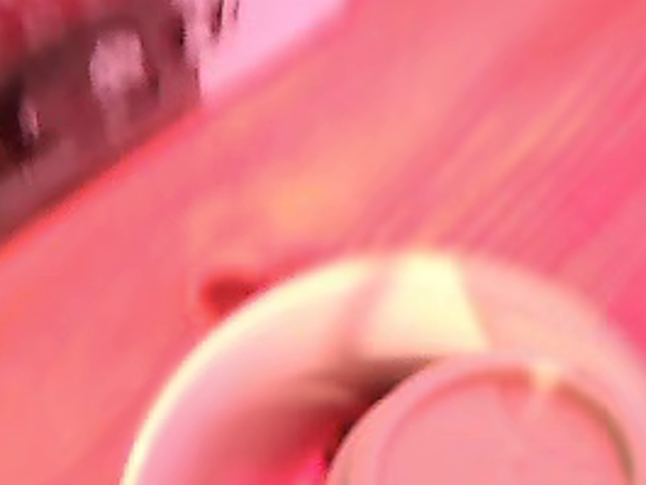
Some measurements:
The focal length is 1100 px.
Does the surface at <600, 244> lie beyond 0.3 m of the camera?
no
Kindly provide the distance between the surface at <140, 86> and the surface at <115, 149>. [m] Leave out the unit.
0.020
Estimate the distance between the camera and the surface at <140, 86>. [m] Leave out the unit.
0.253
The surface at <115, 149> — depth? [m] Leave out the unit.
0.267
